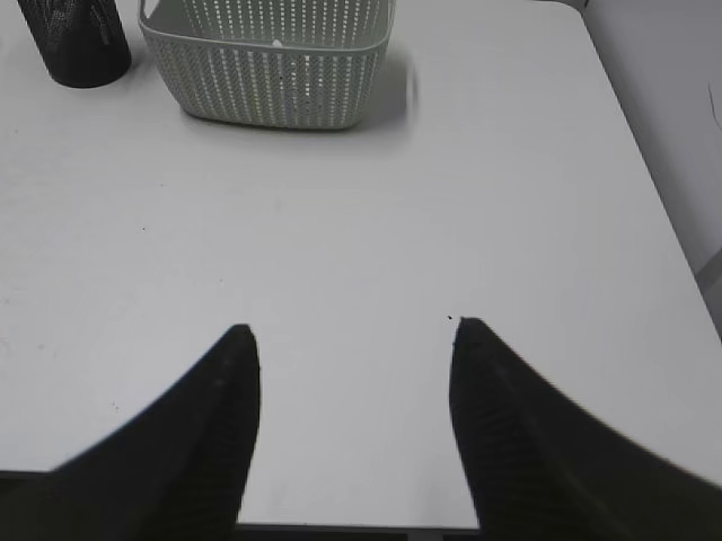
Query: How far in the gripper's pointing direction does the sage-green basket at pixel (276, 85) lie beyond the fingertips? I need it in millimetres. Leave out the unit.
Result: 357
Query: Whether the sage-green basket is to the gripper's right.
Result: no
Query: In the gripper's frame of reference, is the sage-green basket up or down from the jaws' axis, and how much? I need it in millimetres. Leave out the unit. Count down as positive.
Result: -10
